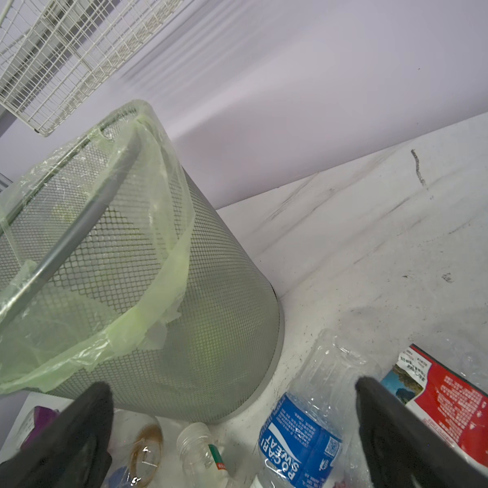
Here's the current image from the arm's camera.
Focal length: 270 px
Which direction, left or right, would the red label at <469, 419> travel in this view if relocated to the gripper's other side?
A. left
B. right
A
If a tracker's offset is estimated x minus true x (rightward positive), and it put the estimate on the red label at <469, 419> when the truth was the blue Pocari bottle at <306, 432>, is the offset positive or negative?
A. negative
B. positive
B
